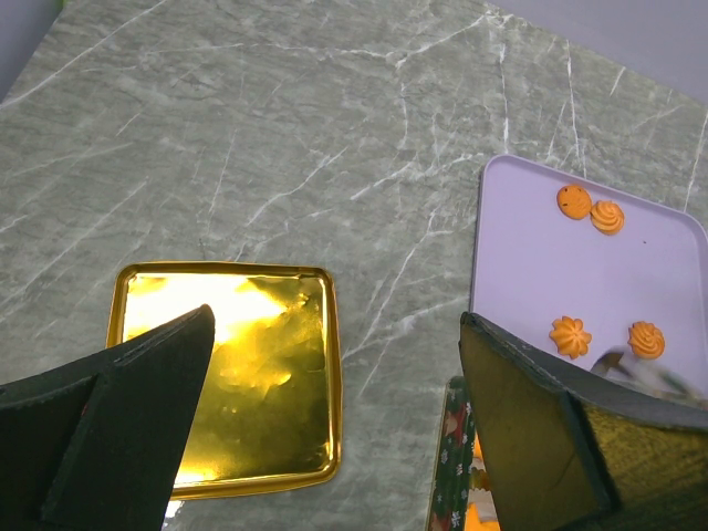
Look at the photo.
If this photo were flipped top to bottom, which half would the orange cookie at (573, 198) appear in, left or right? right
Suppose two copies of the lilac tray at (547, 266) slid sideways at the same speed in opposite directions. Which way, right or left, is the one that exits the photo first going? right
